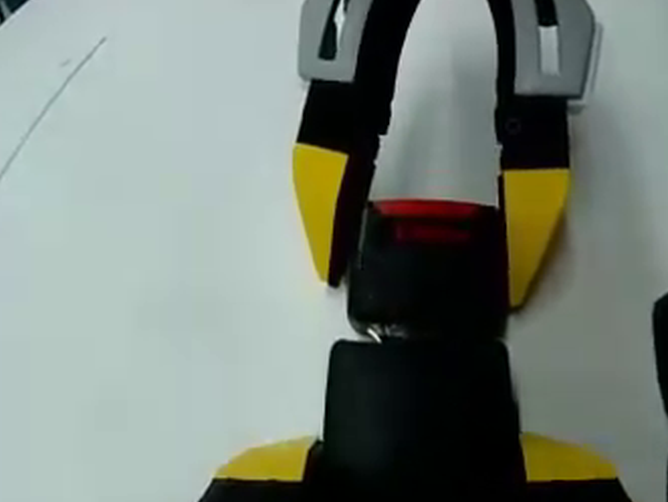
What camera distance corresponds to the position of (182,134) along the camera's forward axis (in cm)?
22.4

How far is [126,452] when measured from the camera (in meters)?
0.14

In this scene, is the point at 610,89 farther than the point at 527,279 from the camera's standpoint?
Yes

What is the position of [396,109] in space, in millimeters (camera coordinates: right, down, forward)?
(30, -71, 206)

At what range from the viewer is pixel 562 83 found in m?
0.11

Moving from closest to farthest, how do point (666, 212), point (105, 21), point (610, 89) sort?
1. point (666, 212)
2. point (610, 89)
3. point (105, 21)

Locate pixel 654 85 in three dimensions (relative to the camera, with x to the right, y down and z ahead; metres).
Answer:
(0.193, -0.103, 0.193)

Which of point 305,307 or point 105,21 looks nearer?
point 305,307

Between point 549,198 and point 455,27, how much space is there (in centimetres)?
18.6

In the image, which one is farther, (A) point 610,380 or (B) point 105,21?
(B) point 105,21

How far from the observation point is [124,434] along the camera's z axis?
0.14 metres

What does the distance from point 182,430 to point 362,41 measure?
0.15 meters

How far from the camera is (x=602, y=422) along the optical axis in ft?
0.37

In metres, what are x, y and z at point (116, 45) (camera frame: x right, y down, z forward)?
(-0.210, -0.183, 0.325)

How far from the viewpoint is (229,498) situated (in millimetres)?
78

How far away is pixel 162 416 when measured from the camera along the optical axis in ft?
0.47

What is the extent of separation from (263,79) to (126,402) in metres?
0.19

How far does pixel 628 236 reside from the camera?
0.15m

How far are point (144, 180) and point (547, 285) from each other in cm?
19.8

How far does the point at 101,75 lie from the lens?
29.4 centimetres

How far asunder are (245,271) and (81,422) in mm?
97

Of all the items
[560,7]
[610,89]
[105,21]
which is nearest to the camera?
[560,7]

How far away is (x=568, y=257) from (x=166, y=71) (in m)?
0.28
